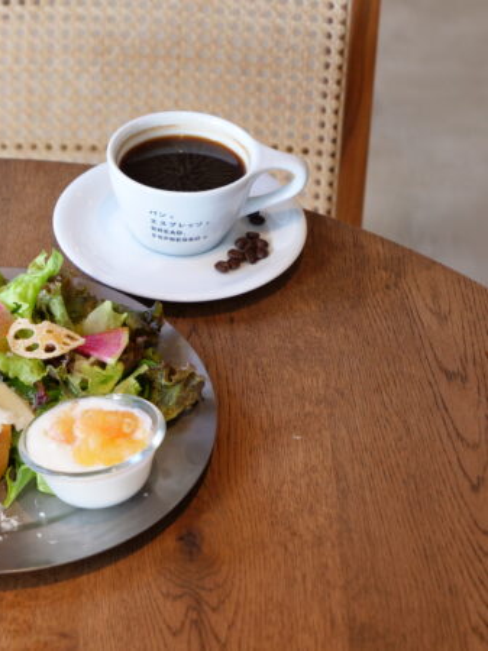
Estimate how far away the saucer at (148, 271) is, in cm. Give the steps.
Endpoints: (52, 212), (296, 261)
Real size ≈ 15.4 cm
Size in pixels = √((296 − 52)² + (261 − 212)²) = 249 px
Focal length ≈ 1900 px
Depth = focal length × real size ÷ size in pixels = 1900 × 15.4 ÷ 249 = 117.5 cm
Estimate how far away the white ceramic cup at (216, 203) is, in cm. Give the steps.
Endpoints: (109, 178), (308, 178)
Real size ≈ 12.1 cm
Size in pixels = 308 − 109 = 199 px
Depth = focal length × real size ÷ size in pixels = 1900 × 12.1 ÷ 199 = 115.5 cm
